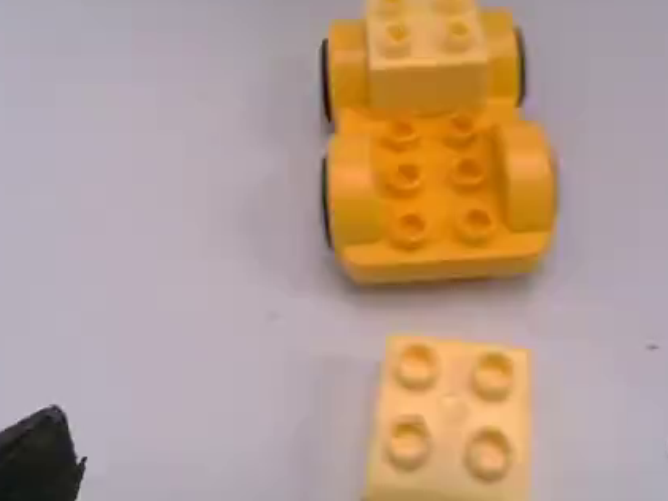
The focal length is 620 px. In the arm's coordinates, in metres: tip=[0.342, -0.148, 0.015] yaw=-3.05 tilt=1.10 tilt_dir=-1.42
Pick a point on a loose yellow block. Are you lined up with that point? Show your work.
Loose yellow block: pixel (448, 465)
Going straight down, the gripper lands at: (397, 491)
Error right in the image ≈ 0.011 m
Error up in the image ≈ 0.005 m
Image right, in the arm's axes = (cos(yaw), sin(yaw)) = (cos(-3.05), sin(-3.05)) = (-0.996, -0.091)
Image up, in the arm's axes = (-sin(yaw), cos(yaw)) = (0.091, -0.996)
Move = error right * image right + error up * image up = 0.011 * (-0.996, -0.091) + 0.005 * (0.091, -0.996) = (-0.011, -0.006) m
Target = tip + move = (0.342, -0.148) + (-0.011, -0.006) = (0.331, -0.154) m
Length of the move = sqrt((-0.011)^2 + (-0.006)^2) = 0.013 m
Lined up (within 0.02 m)? 0.013 < 0.02, so yes
